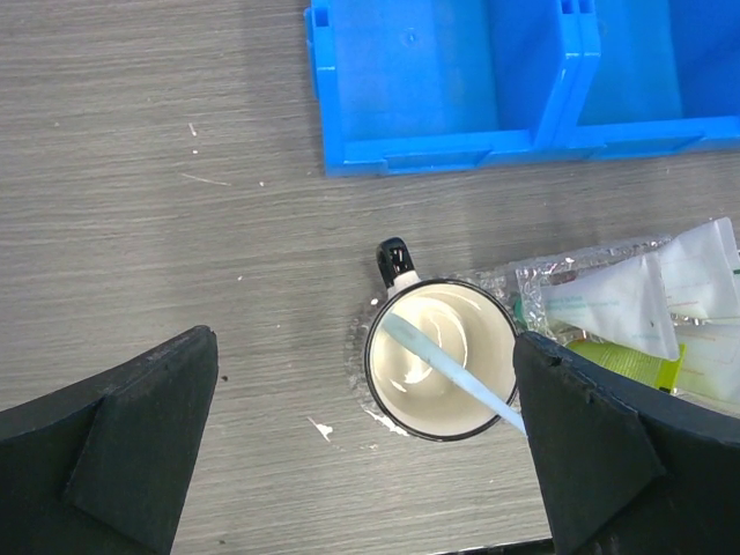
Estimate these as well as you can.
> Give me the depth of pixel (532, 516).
14.5 in
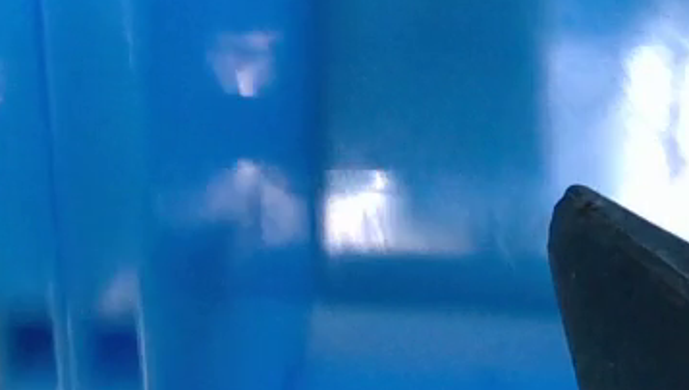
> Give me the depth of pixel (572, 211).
5.5 in
